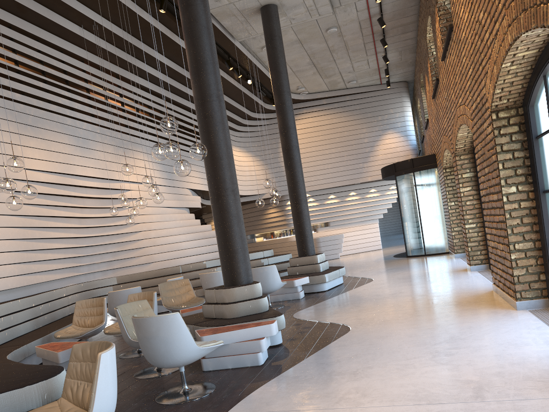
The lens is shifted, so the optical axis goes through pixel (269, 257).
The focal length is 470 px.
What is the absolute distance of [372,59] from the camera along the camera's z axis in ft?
48.0

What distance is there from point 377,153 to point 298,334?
13291 mm

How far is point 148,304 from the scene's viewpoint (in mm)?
5394

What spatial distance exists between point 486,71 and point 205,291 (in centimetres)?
406

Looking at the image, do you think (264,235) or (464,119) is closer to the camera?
(464,119)

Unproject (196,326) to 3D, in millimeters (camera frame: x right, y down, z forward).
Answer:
(-851, 813, 5549)

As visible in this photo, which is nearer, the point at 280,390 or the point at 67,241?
the point at 280,390

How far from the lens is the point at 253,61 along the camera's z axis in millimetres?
12779

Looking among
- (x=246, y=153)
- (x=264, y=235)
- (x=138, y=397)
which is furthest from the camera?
(x=264, y=235)

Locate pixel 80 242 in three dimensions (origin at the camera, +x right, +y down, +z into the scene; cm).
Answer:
(-367, -28, 920)

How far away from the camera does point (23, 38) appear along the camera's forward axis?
7.84 meters

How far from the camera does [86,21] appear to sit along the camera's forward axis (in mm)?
8541

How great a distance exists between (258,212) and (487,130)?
1428 centimetres

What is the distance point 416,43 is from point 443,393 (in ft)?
43.3

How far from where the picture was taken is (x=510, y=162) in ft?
16.9

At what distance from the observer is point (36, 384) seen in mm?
3065

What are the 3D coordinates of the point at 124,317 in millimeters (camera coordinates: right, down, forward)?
(-1564, 657, 5121)

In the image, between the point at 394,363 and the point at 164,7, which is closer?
the point at 394,363

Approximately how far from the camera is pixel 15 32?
302 inches

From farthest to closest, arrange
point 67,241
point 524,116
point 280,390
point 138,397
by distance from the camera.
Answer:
point 67,241
point 524,116
point 138,397
point 280,390

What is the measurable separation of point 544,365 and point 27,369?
12.5ft

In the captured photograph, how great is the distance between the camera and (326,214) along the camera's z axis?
18.8 metres

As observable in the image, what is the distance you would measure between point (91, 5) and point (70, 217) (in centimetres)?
378
